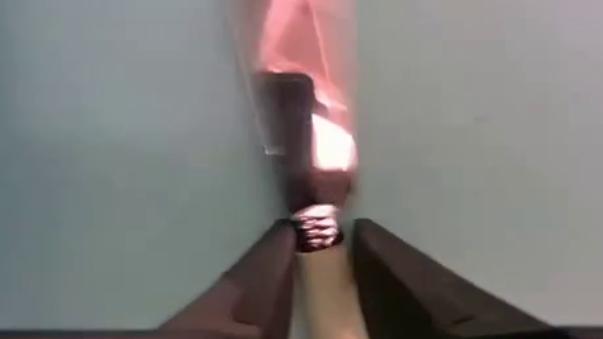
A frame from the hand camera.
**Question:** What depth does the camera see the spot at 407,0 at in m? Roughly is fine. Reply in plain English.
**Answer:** It's about 0.10 m away.

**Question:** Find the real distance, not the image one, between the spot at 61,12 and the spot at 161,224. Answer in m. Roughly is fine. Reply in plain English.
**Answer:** About 0.05 m.

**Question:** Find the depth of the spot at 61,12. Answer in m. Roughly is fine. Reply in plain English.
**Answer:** Looks like 0.10 m.

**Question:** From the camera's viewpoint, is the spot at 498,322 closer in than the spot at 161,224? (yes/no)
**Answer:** yes

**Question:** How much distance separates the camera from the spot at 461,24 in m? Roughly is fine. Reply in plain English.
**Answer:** Depth: 0.10 m.

